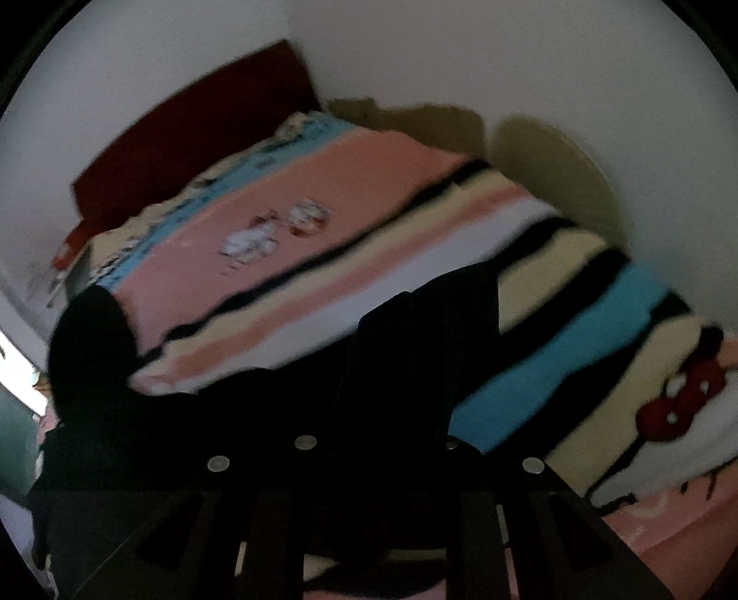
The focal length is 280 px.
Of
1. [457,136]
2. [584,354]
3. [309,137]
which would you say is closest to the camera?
[584,354]

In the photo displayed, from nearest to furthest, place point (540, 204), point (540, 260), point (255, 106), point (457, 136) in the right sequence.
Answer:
point (540, 260) → point (540, 204) → point (457, 136) → point (255, 106)

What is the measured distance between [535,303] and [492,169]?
22.8cm

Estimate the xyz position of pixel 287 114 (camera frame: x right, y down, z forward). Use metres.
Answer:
(-0.450, -1.023, 1.143)

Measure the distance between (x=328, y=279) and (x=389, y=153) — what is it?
363 millimetres

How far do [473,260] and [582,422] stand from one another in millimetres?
190

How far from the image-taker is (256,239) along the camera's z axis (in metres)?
0.524

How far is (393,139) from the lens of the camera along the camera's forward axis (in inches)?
22.18

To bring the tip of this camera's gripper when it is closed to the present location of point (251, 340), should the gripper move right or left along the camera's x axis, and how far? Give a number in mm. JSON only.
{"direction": "left", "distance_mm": 154}

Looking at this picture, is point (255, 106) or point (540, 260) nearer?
point (540, 260)

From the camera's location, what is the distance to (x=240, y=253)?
509 millimetres

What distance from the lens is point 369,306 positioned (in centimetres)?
29.6

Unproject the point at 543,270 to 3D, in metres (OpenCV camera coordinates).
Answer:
(0.160, -0.043, 0.236)

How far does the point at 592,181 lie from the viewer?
0.248 m

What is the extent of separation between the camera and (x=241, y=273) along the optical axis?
0.450 metres

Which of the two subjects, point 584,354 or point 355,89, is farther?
point 355,89

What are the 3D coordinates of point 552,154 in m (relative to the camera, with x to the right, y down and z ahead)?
(0.244, -0.221, 0.291)

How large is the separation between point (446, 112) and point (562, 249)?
0.419 m

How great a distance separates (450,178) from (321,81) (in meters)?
1.162

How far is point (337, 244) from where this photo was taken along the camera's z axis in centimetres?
41.1

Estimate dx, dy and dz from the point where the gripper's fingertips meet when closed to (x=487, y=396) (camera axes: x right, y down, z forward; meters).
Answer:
(0.087, 0.027, 0.076)

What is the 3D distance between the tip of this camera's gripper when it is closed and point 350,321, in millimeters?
170

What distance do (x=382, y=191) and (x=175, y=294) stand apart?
0.468m

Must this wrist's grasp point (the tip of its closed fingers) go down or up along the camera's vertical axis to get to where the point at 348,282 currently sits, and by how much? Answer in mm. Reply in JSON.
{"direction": "up", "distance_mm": 75}

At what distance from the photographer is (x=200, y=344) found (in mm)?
358

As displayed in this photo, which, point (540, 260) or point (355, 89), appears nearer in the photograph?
point (540, 260)

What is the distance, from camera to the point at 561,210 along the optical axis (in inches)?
12.50
